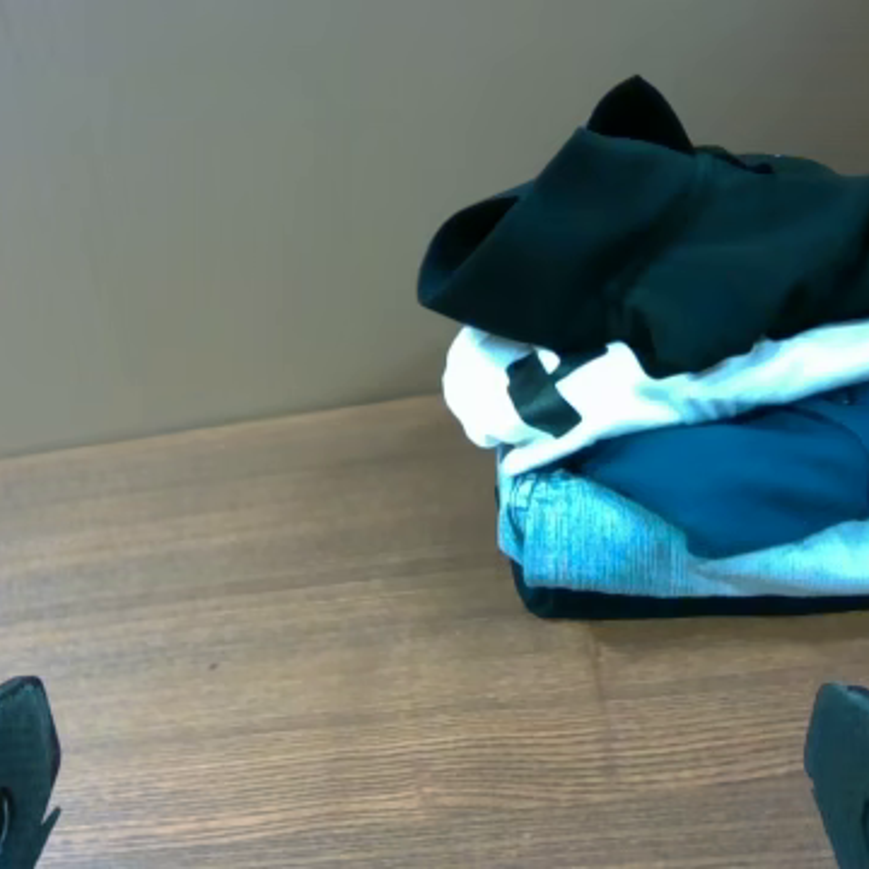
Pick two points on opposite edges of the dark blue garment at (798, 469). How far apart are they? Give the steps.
Physical size ≈ 5.6 cm
Opposite edges: (783, 405), (814, 532)
Size in pixels = √((814 − 783)² + (532 − 405)²) = 131 px
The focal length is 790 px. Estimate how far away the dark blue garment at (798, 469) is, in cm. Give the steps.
Distance = focal length × physical size / size in pixels = 790 × 5.6 / 131 = 33.8 cm
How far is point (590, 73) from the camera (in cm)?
52.0
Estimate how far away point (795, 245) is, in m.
0.325
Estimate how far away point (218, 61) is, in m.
0.501
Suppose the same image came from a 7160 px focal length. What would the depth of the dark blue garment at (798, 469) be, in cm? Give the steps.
Distance = focal length × physical size / size in pixels = 7160 × 5.6 / 131 = 306.1 cm
